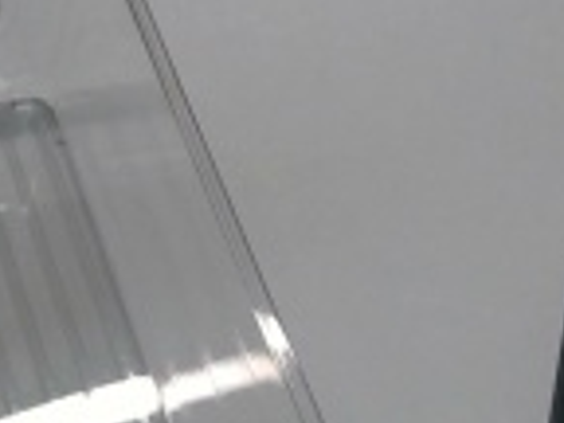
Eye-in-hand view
Question: Between the point at <146, 358> and the point at <452, 319>, which is further from where the shot was taken? Reply in plain English.
Answer: As for the point at <452, 319> and the point at <146, 358>, the farther away is the point at <452, 319>.

Question: Find the distance between the point at <240, 201> and the camera. Reply in plain English.
Answer: From the viewpoint of this photo, the point at <240, 201> is 26.0 centimetres away.

Question: Estimate depth: the point at <444, 346>. Reply in plain English.
Answer: The camera is separated from the point at <444, 346> by 25.8 centimetres.

Question: How far is the point at <483, 401> located from the point at <240, 201>? Reply in plain English.
Answer: Measured point to point, the point at <483, 401> and the point at <240, 201> are 9.2 centimetres apart.

Question: How far is the point at <111, 123> to the point at <174, 260>? Reply in plain English.
Answer: A string stretched from the point at <111, 123> to the point at <174, 260> would measure 4.8 centimetres.

Question: Find the real distance, not the image one, between the point at <444, 346> and the point at <146, 358>. Reply in plain English.
Answer: The distance separating the point at <444, 346> and the point at <146, 358> is roughly 9.0 centimetres.

Question: Please tell me the depth of the point at <111, 123> as seen from the camera. Reply in plain English.
Answer: Along the camera's viewing axis, the point at <111, 123> is 25.8 centimetres out.

Question: Depth to the point at <483, 401>, please. Reply in plain English.
Answer: From the lens, the point at <483, 401> is about 25.3 centimetres away.

